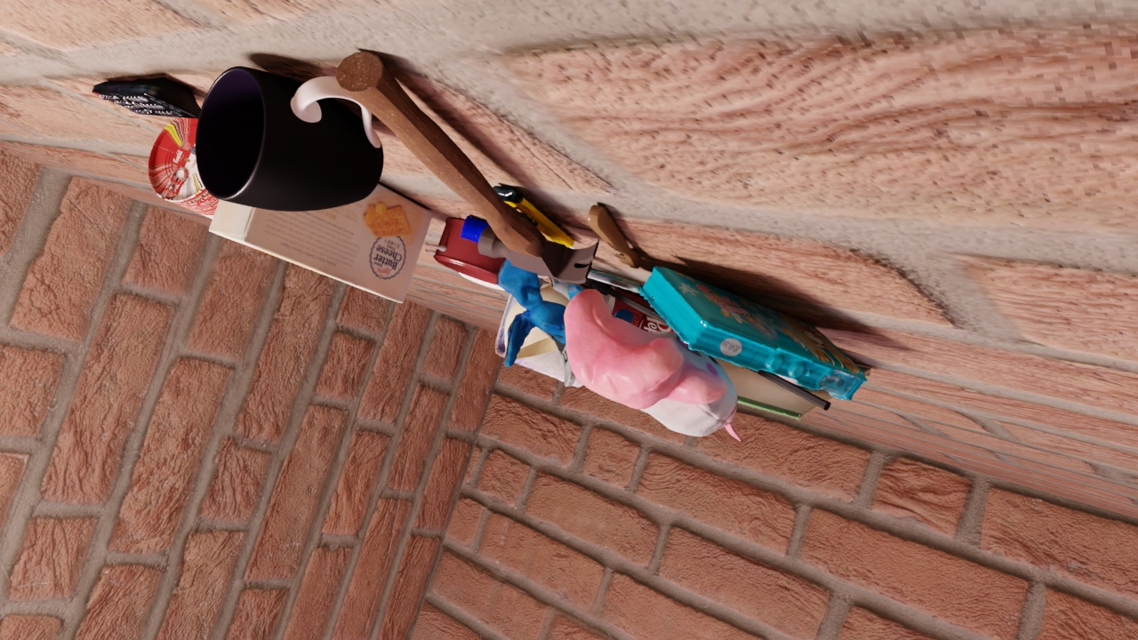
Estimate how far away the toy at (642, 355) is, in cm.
76.1
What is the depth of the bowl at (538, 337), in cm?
108.0
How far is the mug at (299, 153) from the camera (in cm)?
52.8
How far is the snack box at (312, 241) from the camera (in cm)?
79.2
